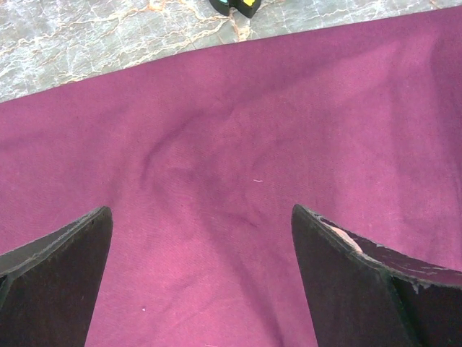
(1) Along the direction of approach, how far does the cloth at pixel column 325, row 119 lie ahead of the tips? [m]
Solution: Roughly 0.104 metres
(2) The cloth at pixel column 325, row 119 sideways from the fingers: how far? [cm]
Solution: Right by 9.7 centimetres
